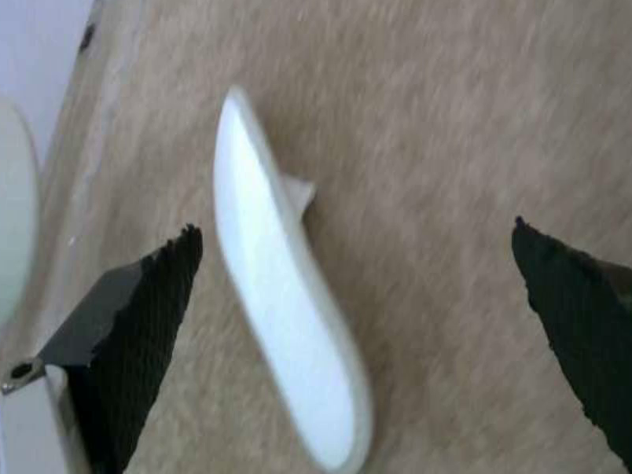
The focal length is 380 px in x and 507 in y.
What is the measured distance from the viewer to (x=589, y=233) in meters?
0.196

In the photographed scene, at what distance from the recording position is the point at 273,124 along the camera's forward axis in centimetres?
38.5

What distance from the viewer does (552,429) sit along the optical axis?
7.24 inches

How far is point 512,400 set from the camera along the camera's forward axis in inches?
7.79

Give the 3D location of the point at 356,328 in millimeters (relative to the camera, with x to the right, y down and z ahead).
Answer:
(29, 48, 267)

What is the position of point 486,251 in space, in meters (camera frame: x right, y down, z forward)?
(0.102, 0.007, 0.226)

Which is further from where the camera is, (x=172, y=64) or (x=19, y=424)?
(x=172, y=64)

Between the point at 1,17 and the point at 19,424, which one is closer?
the point at 19,424

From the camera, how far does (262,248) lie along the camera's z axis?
10.87 inches

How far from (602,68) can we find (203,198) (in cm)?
35.9

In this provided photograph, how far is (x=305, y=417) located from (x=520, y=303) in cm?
13.5

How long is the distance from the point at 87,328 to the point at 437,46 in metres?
0.278

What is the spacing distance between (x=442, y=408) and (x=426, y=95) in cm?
16.6

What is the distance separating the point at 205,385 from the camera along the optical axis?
347mm

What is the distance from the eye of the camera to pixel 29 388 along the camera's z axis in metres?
0.069

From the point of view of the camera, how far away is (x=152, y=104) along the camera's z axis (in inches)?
22.73

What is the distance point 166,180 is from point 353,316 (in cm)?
32.2

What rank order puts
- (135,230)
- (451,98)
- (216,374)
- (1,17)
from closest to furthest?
(451,98) < (216,374) < (135,230) < (1,17)

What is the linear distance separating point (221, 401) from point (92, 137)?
0.550 m

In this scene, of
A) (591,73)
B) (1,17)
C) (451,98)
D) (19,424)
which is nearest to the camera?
(19,424)

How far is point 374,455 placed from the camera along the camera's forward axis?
9.27 inches

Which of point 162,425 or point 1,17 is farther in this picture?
point 1,17

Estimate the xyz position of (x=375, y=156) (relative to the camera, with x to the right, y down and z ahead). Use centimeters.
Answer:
(4.6, -4.7, 29.6)
